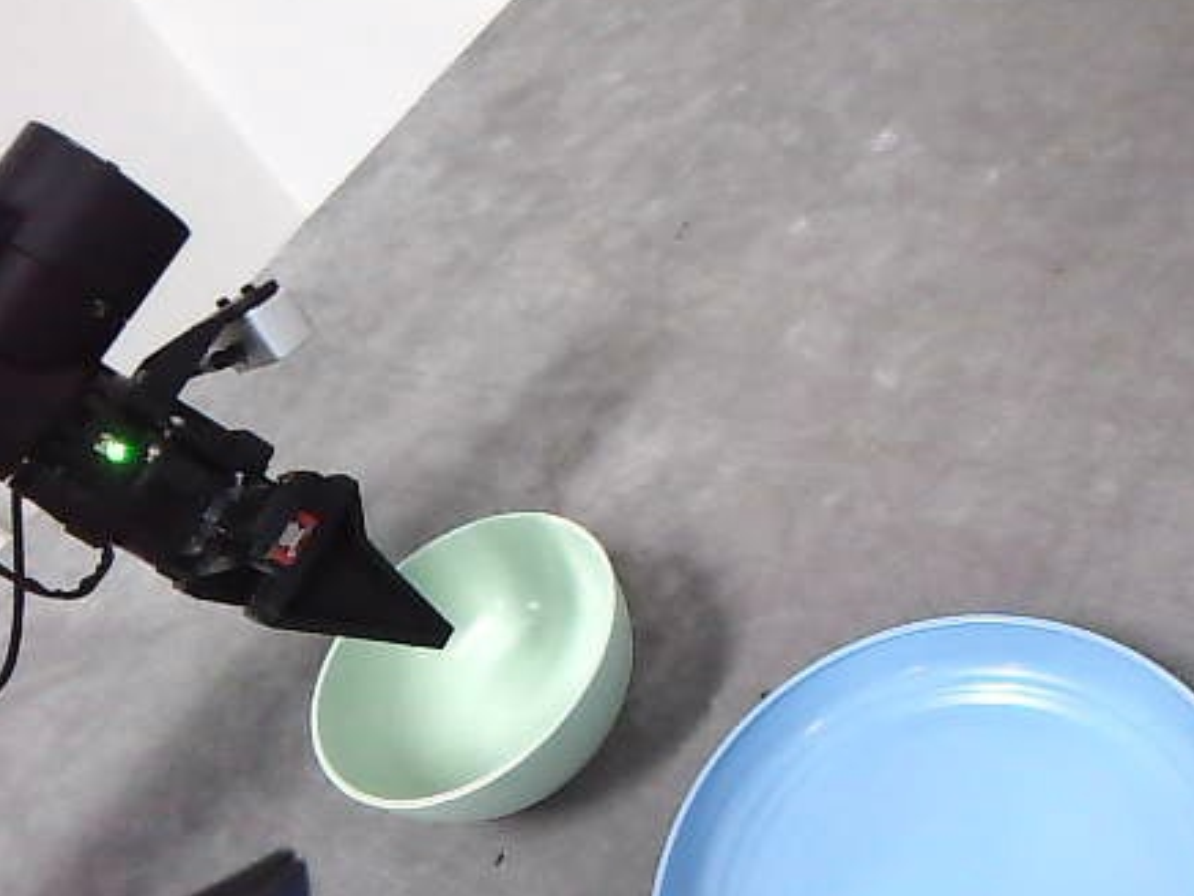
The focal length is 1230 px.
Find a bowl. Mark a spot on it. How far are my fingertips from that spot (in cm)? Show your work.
Where the fingertips would meet: pixel (771, 887), depth ≈ 12.3 cm
Bowl: pixel (461, 732), depth ≈ 52.4 cm
Forward = object depth - fingertip depth = 52.4 - 12.3 = 40.1 cm
Right of the fingertips ≈ -12.8 cm
Down from the fingertips ≈ 3.1 cm
Distance = √(forward² + right² + down²) = √(40.1² + (-12.8)² + 3.1²) = 42.2 cm
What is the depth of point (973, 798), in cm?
41.6
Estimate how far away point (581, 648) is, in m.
0.516
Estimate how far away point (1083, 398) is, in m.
0.507
